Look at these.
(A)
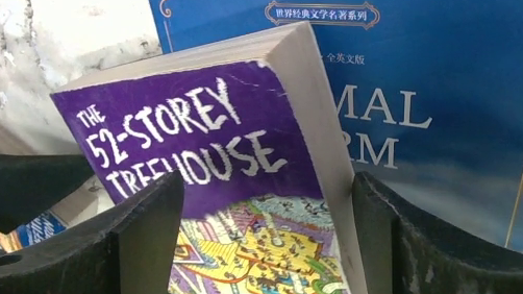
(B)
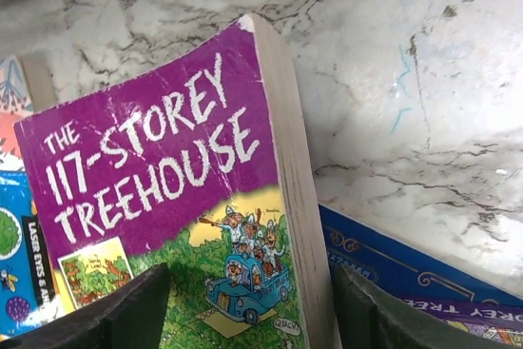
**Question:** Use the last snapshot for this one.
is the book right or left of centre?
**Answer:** Left.

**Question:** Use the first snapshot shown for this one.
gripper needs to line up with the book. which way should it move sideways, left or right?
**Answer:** Right.

